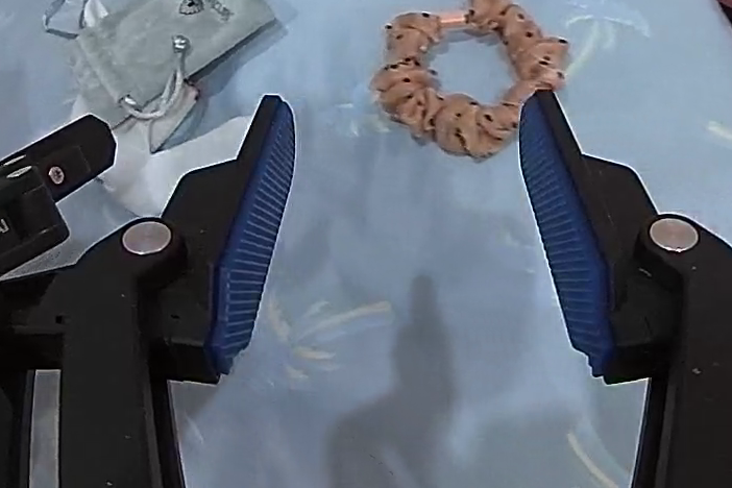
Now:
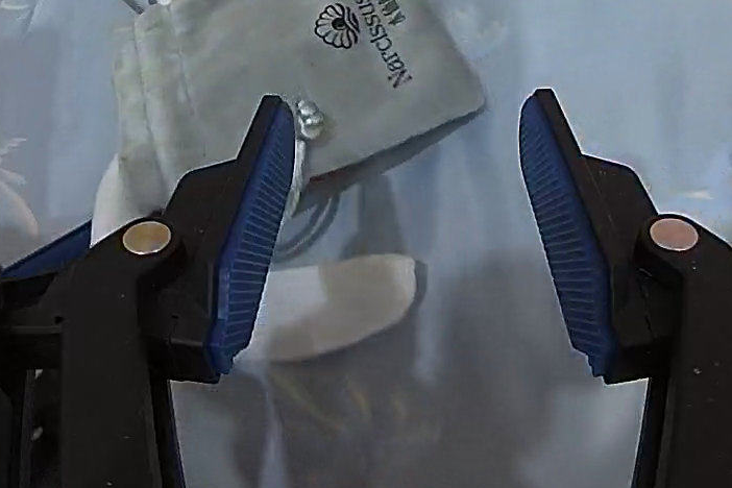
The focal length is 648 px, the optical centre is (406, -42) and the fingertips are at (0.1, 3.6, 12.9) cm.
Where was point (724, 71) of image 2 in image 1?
[370, 39]
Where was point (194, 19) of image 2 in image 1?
[110, 28]
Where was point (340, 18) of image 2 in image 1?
[193, 3]
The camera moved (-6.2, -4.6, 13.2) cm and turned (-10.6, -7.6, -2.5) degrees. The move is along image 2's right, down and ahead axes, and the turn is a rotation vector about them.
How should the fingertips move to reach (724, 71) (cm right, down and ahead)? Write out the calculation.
Match in image 1: (370, 39)
Lens distortion: too large to triangulate
Depth ≈ 15.3 cm
Right of the camera ≈ 8.3 cm
Down from the camera ≈ 2.9 cm
From the fingertips = (right, down, depth) − fingertips = (8.3, 2.9, 15.3) − (0.1, 3.6, 12.9) = (8.2, -0.7, 2.4) cm
Would closing now pinch that exact spot? no
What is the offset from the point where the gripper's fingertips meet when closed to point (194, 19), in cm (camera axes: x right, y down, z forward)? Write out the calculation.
Match in image 1: (110, 28)
Lens distortion: large, but it mostly cancels out here
Corrected for the turn = (110, 28) rotated by (10.6, 7.6, 2.5) degrees = (209, -103)
Disparity in y = -103 − 19 = -122 px
Pixels from centre = -103 − (-42) = -61 px
Depth = (focal length × move down − pixels from centre × move ahead) / disparity = (648 × (-4.6) − (-61) × 13.2) / (-122) = (-2980.8 − (-805.2)) / (-122) = -2175.6 / (-122) = 17.8 cm
Right of the camera ≈ -6.1 cm
Down from the camera ≈ 1.7 cm
From the fingertips = (right, down, depth) − fingertips = (-6.1, 1.7, 17.8) − (0.1, 3.6, 12.9) = (-6.2, -1.9, 4.9) cm
Would closing now pinch that exact spot? no
